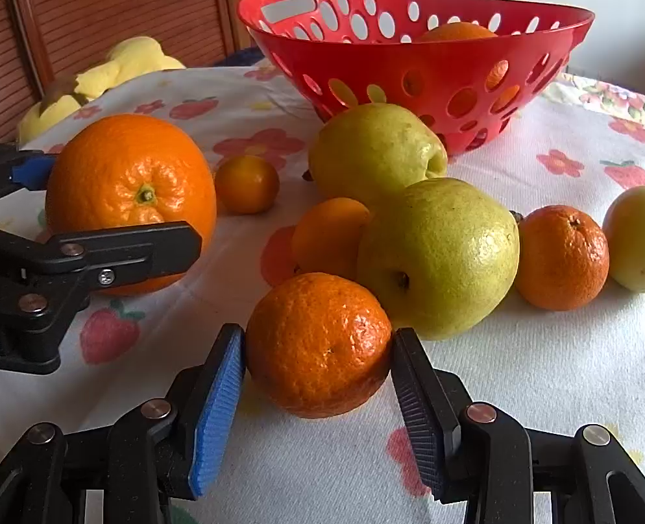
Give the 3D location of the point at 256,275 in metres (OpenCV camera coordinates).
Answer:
(-0.030, 0.007, 0.182)

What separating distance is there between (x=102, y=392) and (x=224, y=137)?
0.692 ft

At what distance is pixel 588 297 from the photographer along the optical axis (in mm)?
135

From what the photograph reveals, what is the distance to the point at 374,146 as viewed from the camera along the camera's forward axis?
16.3 centimetres

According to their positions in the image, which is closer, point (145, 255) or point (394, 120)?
point (145, 255)

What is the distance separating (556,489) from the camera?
0.064m

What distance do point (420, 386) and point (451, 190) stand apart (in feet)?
0.218

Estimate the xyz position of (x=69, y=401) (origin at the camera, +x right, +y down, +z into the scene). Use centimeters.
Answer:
(-10.5, 6.1, 13.7)

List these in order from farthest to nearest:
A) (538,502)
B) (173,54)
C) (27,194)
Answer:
(173,54) → (27,194) → (538,502)

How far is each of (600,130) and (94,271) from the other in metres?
0.361

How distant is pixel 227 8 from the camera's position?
1.111 metres

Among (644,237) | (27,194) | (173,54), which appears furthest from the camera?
(173,54)

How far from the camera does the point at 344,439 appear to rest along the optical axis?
0.125m

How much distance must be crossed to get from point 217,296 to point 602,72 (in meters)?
2.141

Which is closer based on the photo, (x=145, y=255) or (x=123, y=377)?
(x=145, y=255)

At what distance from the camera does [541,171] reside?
0.226 metres

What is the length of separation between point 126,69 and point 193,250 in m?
0.671

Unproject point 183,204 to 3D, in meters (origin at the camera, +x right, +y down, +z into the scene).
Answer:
(-0.051, -0.020, 0.138)

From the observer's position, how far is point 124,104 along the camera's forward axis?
0.377m

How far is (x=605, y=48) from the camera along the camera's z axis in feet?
4.476

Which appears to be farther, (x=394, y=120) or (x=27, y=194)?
(x=27, y=194)

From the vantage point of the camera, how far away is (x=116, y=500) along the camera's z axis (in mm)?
52

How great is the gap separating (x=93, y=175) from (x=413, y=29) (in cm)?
31.2
